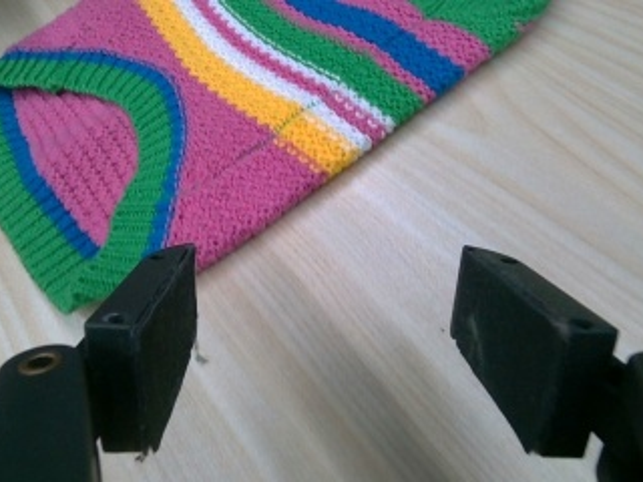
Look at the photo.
### How far into the scene is the spot at pixel [260, 452], counting from the camera? Answer in a sentence.
As far as I can tell, the spot at pixel [260, 452] is 4.9 inches from the camera.

### How far away from the viewer does the spot at pixel [226, 51] sit? Answer in a sentence.
The camera sees the spot at pixel [226, 51] at a depth of 7.2 inches.

### Measured from the camera, is the spot at pixel [256, 322] farther than the spot at pixel [390, 113]?
nope

### Is it more than 8.8 inches from the camera to the spot at pixel [187, 378]?
nope

### Judging from the image, how far is the spot at pixel [49, 153] from the spot at pixel [260, 452]? Answer in a sentence.
A straight line from the spot at pixel [49, 153] to the spot at pixel [260, 452] would be 5.6 inches long.

### Depth estimate for the spot at pixel [65, 161], please. Answer in a sentence.
Looking through the camera, the spot at pixel [65, 161] is about 6.5 inches away.

### So how far away from us is the spot at pixel [49, 153] in this picture? Answer in a sentence.
The estimated depth of the spot at pixel [49, 153] from the camera is 6.6 inches.

### Tell me the distance between the spot at pixel [65, 161] and the spot at pixel [187, 378]. Answer in a sentence.
The straight-line distance between the spot at pixel [65, 161] and the spot at pixel [187, 378] is 4.0 inches.

